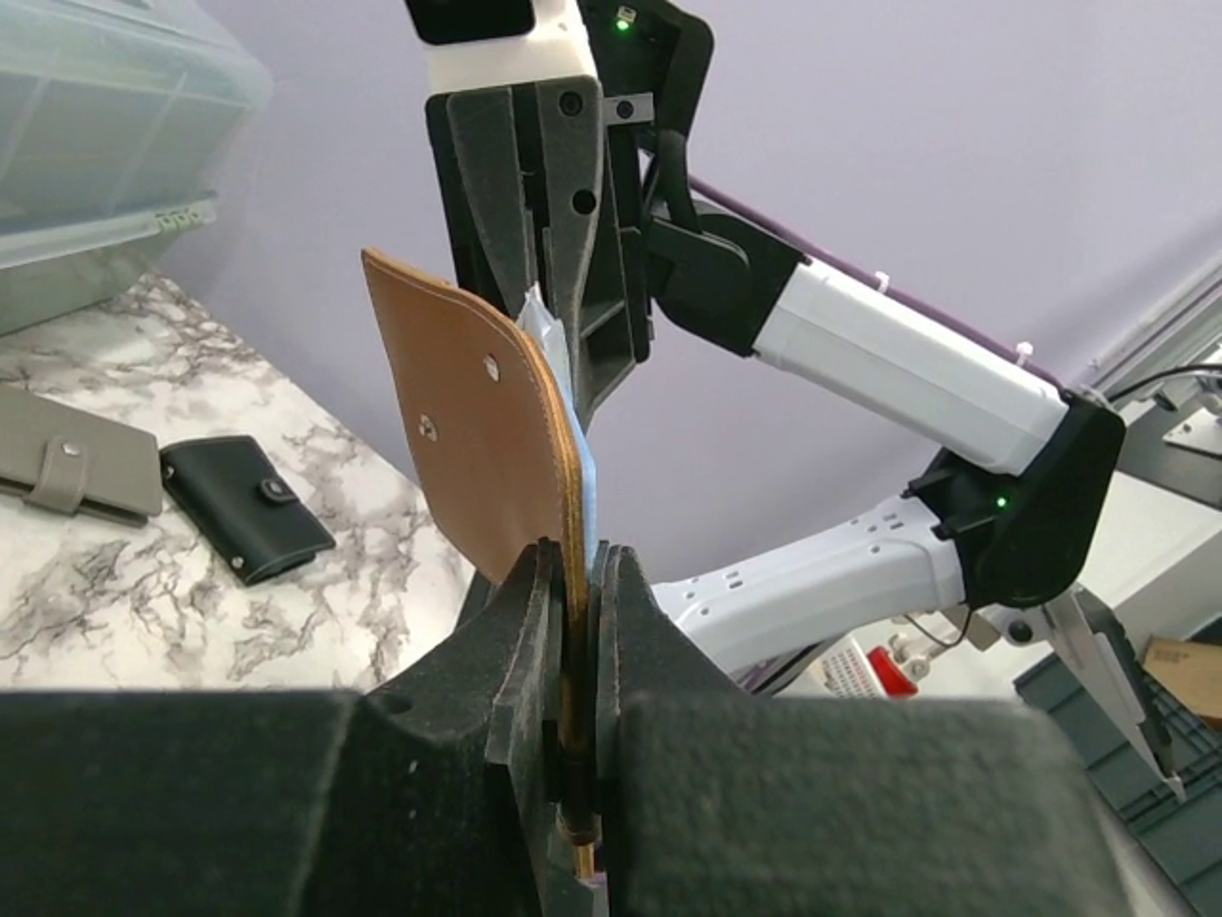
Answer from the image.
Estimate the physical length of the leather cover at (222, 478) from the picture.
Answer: Approximately 10.6 cm.
